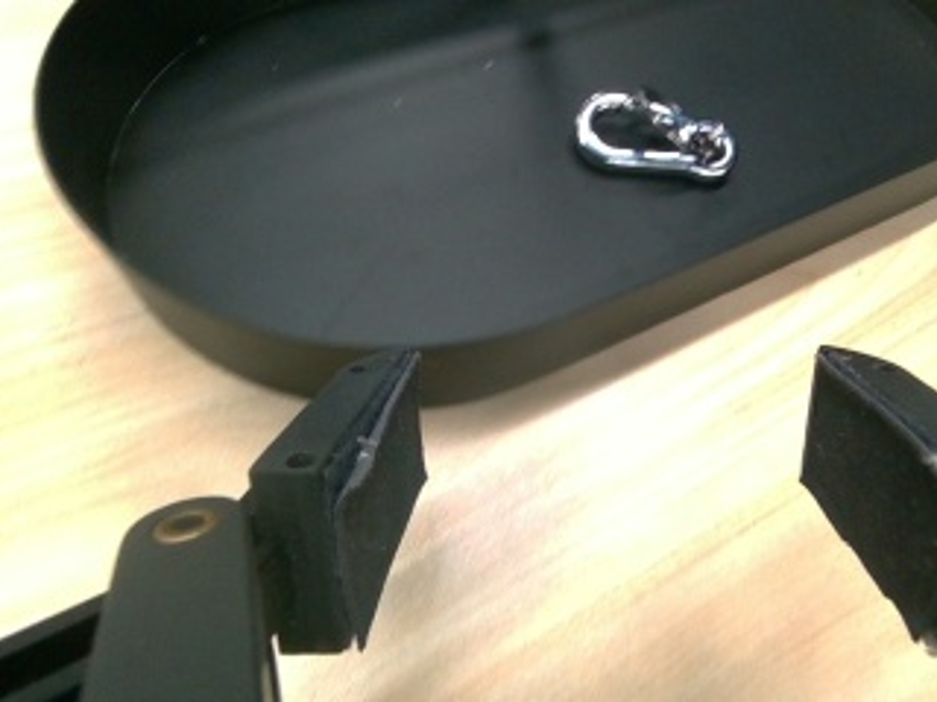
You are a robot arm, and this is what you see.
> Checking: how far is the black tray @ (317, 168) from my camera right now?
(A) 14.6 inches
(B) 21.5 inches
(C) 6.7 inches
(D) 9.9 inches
C
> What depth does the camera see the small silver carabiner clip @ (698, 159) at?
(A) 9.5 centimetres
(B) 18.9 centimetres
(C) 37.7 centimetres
B
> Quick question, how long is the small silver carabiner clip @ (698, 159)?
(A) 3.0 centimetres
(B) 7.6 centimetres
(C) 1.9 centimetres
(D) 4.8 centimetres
D
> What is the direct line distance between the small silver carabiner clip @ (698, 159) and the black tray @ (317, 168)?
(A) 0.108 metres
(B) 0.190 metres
A
